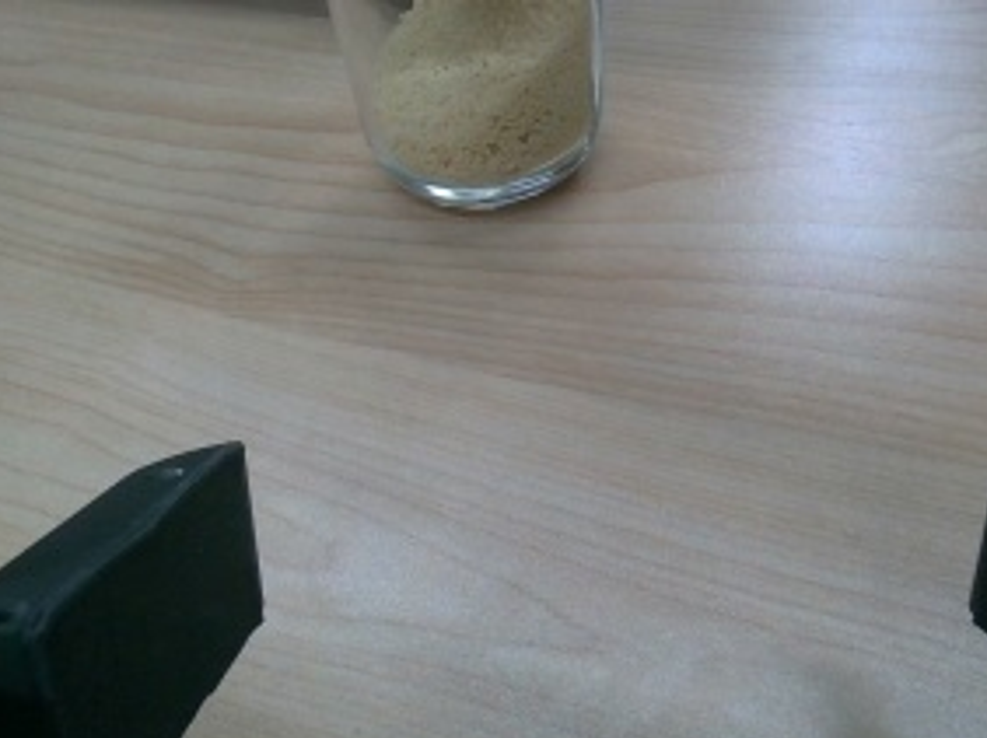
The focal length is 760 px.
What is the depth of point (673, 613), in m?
0.126
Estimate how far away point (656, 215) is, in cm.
18.6
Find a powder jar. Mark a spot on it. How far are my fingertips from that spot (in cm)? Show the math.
Where the fingertips would meet: pixel (611, 463), depth: about 11.2 cm
Powder jar: pixel (474, 71), depth: about 15.8 cm
Ahead = object depth - fingertip depth = 15.8 - 11.2 = 4.6 cm
Right of the fingertips: about -2.5 cm
Down from the fingertips: about -7.9 cm
Straight-line distance = sqrt(ahead^2 + right^2 + down^2) = sqrt(4.6^2 + (-2.5)^2 + (-7.9)^2) = 9.5 cm
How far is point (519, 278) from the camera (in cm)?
17.5
